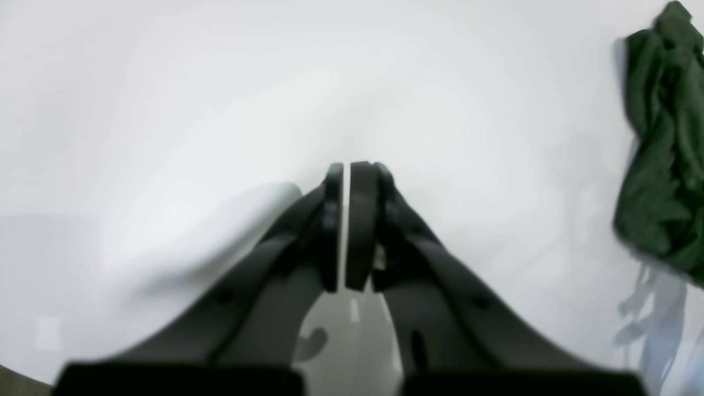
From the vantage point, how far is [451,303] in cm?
6.2

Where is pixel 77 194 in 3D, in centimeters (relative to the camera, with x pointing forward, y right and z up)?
(12.7, -12.1, 0.3)

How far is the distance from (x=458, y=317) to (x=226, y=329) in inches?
1.73

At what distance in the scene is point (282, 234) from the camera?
81 mm

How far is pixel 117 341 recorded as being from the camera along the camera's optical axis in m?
0.135

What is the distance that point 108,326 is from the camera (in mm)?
134

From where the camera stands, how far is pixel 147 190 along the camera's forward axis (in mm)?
136

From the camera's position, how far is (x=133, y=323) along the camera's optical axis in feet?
0.450

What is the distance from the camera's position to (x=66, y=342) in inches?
5.10

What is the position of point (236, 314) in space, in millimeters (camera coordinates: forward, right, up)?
(57, -23, -22)

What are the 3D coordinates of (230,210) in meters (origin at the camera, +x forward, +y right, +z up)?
(0.147, -0.062, -0.005)

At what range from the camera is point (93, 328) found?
0.434 feet

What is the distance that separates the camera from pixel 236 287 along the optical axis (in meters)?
0.064
